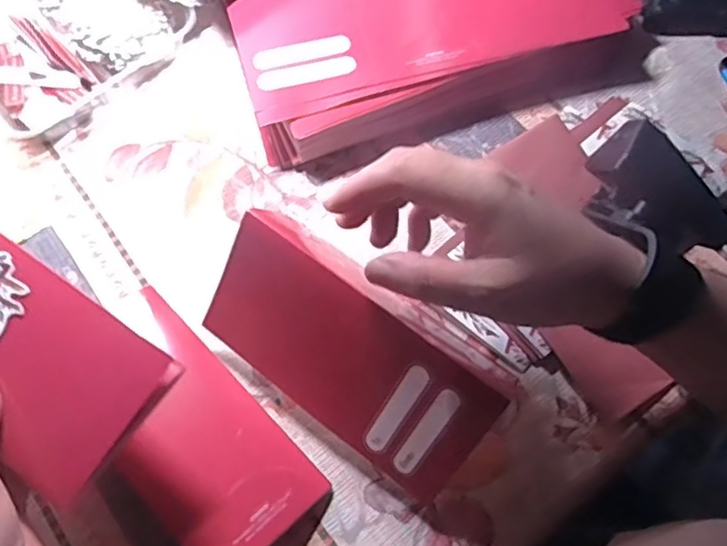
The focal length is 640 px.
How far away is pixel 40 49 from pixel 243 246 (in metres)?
0.260

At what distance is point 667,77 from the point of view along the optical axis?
487mm

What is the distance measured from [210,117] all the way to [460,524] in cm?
33.4

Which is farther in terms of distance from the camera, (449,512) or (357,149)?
(357,149)

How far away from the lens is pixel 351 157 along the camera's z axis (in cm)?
46.5

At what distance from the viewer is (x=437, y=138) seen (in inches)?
18.53

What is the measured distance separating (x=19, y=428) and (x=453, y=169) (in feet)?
0.766

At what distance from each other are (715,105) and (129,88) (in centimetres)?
43.5

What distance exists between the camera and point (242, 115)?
48.0 centimetres

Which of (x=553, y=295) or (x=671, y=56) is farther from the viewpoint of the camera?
(x=671, y=56)

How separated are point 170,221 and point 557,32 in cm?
33.3

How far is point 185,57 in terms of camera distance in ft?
1.669

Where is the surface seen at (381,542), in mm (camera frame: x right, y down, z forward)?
(10, 154, 357)

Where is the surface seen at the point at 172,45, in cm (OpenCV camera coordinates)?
(-15.0, -17.7, 49.9)

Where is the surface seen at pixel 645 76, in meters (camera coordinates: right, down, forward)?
(0.208, -0.145, 0.492)

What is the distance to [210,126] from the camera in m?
0.477

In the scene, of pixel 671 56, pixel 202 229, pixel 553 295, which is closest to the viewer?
pixel 553 295

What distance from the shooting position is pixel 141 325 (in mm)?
414

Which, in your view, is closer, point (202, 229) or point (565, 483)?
point (565, 483)

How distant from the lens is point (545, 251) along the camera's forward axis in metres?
0.270

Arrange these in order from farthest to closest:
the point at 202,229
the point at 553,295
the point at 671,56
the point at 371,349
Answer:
the point at 671,56 > the point at 202,229 > the point at 371,349 > the point at 553,295

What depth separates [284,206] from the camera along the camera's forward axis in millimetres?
448

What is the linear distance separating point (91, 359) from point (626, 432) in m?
0.303
